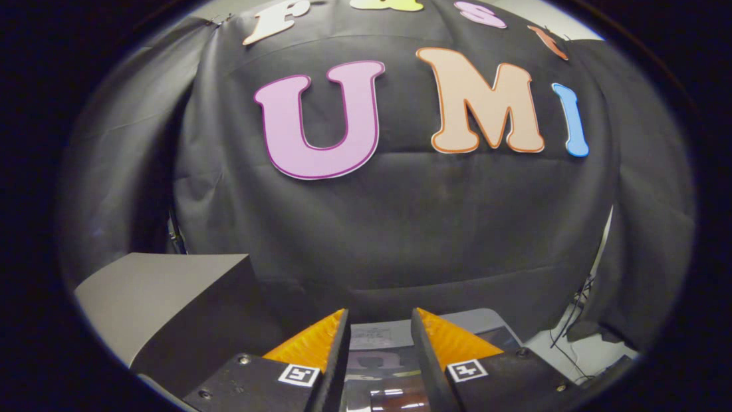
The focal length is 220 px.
**Question:** Guess how far the small square black-and-white marker at <298, 374> is from the lens.
[A] 2.2 inches
[B] 1.3 inches
**Answer:** [A]

**Question:** What's the depth to point <527, 86>?
[A] 10.0 inches
[B] 16.3 inches
[C] 43.0 inches
[D] 26.5 inches
**Answer:** [B]

**Question:** For this image, determine the depth of point <315, 157>.
[A] 8.6 inches
[B] 17.5 inches
[C] 4.2 inches
[D] 35.7 inches
**Answer:** [B]

**Question:** Estimate the camera's range to point <367, 242>.
[A] 36.3 inches
[B] 9.5 inches
[C] 18.6 inches
**Answer:** [C]

**Question:** How far off is point <296, 202> from whoever took this picture?
[A] 5.6 inches
[B] 18.3 inches
[C] 3.1 inches
[D] 10.1 inches
**Answer:** [B]

**Question:** Point <315, 157> to the small square black-and-white marker at <298, 374>, how far?
[A] 6.5 inches
[B] 10.6 inches
[C] 17.4 inches
**Answer:** [C]

**Question:** From the camera's point of view, is point <354, 271> more than 10 inches away?
[A] Yes
[B] No
**Answer:** [A]

**Question:** I want to know how far point <403, 136> is from the camera.
[A] 30.3 inches
[B] 17.5 inches
**Answer:** [B]

